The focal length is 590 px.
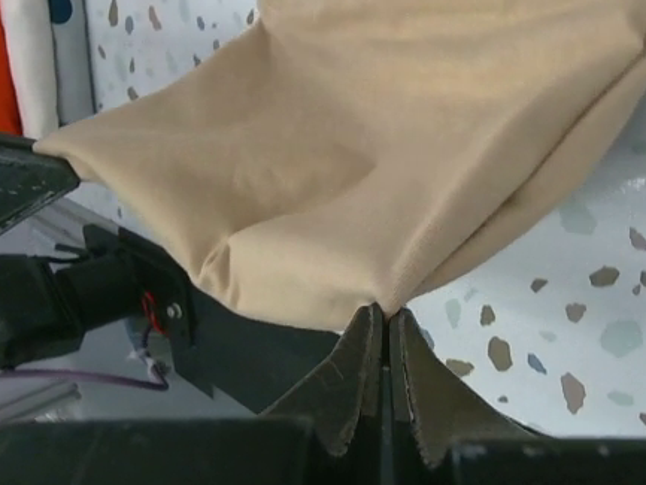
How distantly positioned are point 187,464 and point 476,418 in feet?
0.17

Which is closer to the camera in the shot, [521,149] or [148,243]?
[521,149]

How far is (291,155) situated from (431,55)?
7.6 centimetres

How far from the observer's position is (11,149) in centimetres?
26.2

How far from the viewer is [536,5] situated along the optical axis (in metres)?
0.22

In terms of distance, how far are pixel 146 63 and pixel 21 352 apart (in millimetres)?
249

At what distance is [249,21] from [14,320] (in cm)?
29.7

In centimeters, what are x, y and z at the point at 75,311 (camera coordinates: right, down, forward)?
(-20.9, 5.9, 52.4)

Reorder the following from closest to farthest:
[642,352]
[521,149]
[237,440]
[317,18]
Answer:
[237,440]
[521,149]
[642,352]
[317,18]

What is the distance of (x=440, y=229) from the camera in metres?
0.16

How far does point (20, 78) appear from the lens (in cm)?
52.5

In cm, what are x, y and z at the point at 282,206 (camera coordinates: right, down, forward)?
(-1.6, -1.5, 24.6)

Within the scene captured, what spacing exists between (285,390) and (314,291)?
0.29 metres

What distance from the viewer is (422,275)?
0.15 metres

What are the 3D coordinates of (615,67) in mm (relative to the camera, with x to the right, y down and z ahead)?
(99, -59, 188)

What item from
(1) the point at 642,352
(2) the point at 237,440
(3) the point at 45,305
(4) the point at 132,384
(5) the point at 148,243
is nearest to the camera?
(2) the point at 237,440

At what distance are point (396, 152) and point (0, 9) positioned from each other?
415 millimetres

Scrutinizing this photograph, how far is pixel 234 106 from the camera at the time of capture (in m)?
0.29

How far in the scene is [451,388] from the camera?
0.09 meters

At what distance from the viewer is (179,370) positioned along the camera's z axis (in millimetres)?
578

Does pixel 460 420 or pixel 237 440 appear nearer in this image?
pixel 237 440

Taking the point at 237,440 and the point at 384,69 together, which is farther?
the point at 384,69

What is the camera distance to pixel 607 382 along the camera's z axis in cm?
24.9
